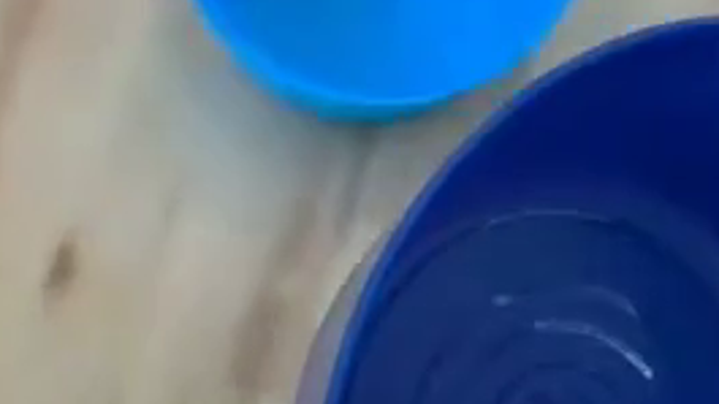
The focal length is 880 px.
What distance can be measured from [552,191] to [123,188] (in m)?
0.17

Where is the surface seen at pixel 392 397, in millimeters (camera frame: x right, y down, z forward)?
(5, 31, 141)

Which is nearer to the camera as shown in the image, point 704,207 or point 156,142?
point 704,207

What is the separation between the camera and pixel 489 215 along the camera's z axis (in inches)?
5.80

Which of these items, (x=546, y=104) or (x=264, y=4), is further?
(x=264, y=4)

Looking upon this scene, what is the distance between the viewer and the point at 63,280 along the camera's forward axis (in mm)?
271

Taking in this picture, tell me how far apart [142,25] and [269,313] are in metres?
0.11

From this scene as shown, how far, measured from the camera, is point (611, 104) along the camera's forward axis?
130 millimetres

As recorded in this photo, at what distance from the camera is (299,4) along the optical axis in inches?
11.98

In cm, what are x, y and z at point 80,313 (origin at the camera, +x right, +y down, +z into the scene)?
(-8.9, 3.5, 26.9)

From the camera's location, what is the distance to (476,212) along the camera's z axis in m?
0.14

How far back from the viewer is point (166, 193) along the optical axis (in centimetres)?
28.3

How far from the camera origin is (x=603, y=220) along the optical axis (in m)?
0.15

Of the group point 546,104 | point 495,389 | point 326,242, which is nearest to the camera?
point 546,104

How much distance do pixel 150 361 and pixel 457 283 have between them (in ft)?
0.49

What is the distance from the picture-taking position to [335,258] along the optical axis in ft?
0.94

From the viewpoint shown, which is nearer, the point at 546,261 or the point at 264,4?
the point at 546,261

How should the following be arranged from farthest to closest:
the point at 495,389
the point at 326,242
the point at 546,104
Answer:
1. the point at 326,242
2. the point at 495,389
3. the point at 546,104

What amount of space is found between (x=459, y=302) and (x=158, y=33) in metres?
0.19

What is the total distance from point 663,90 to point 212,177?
0.593 ft

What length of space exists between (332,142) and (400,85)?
0.096 feet

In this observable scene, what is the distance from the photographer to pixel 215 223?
283 mm

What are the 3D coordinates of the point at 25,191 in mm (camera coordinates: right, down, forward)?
(-109, -4, 276)
